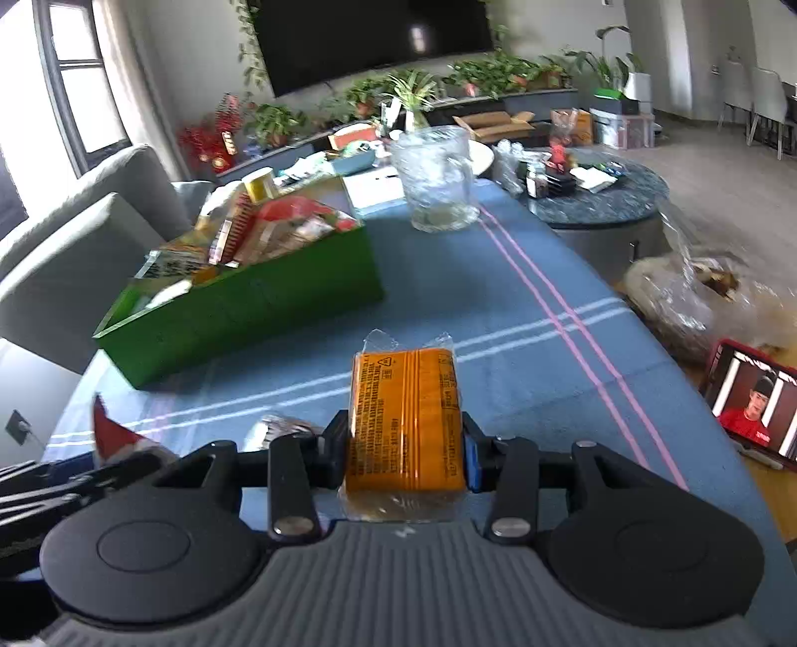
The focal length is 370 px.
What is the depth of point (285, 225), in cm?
29.1
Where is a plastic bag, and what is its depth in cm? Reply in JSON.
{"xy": [405, 470], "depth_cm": 10.2}
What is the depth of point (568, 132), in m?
2.134
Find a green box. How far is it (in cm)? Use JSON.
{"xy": [330, 277], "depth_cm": 28.2}
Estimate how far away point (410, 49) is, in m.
2.009
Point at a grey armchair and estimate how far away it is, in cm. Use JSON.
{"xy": [98, 255], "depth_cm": 48.2}
